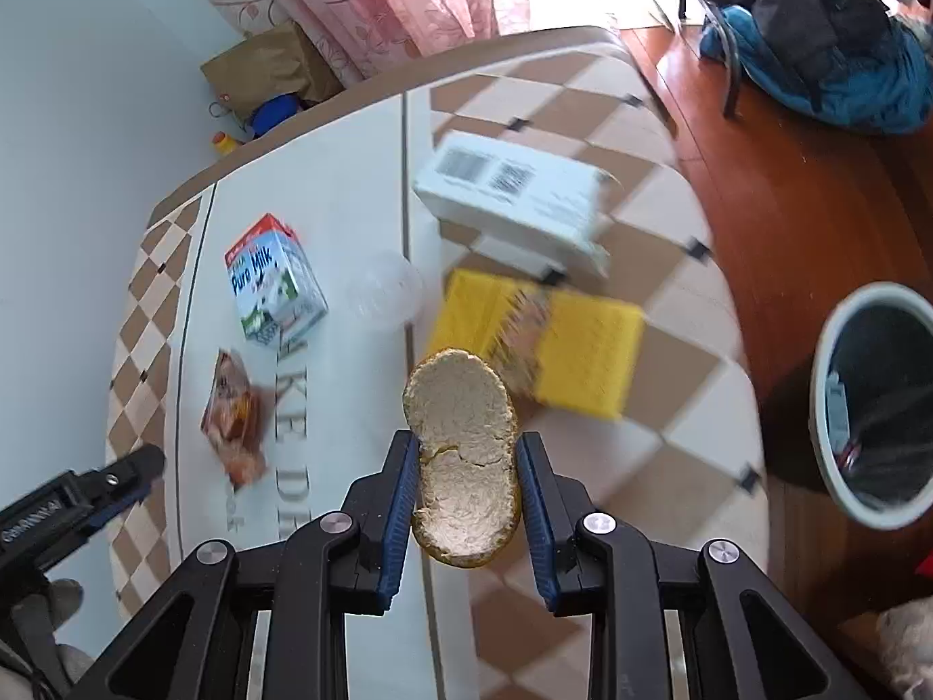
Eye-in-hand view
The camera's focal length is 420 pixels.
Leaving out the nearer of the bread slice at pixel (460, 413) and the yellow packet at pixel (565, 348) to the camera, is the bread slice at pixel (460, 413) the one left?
no
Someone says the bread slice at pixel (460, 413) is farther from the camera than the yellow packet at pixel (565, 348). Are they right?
no
